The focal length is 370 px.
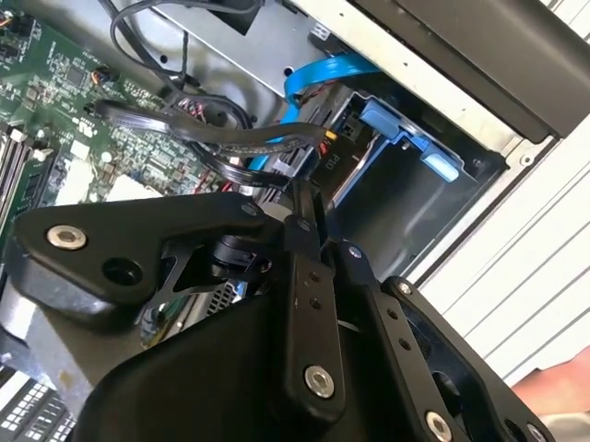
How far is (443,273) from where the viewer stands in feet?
1.16

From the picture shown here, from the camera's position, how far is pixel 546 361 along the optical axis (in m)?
0.39

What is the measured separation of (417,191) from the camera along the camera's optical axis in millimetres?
210

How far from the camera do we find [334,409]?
0.202ft

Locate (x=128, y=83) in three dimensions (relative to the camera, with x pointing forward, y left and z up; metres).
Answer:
(0.280, 0.127, 0.105)

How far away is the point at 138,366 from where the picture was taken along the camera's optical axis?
0.06 m

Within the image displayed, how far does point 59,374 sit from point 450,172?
147 millimetres

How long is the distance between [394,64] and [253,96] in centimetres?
17.8

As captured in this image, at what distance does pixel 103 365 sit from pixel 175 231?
1.33 inches

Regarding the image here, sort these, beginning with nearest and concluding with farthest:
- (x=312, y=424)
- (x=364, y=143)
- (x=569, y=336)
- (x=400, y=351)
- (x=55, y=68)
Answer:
1. (x=312, y=424)
2. (x=400, y=351)
3. (x=364, y=143)
4. (x=55, y=68)
5. (x=569, y=336)

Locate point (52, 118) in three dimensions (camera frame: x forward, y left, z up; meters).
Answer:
(0.293, 0.196, 0.082)

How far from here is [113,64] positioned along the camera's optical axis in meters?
0.28

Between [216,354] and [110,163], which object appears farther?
[110,163]

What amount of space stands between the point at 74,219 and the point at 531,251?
375 millimetres

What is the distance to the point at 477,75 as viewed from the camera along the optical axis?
0.429 feet

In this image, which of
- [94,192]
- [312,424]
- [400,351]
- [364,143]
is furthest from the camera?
[94,192]

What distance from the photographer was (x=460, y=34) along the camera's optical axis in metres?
0.13

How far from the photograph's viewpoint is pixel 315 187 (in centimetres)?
16.2

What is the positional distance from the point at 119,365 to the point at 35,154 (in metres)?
0.29

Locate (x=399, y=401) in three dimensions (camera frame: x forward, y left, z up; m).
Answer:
(0.069, -0.020, -0.035)

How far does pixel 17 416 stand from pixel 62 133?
9.72 inches

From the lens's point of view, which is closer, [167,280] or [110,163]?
[167,280]
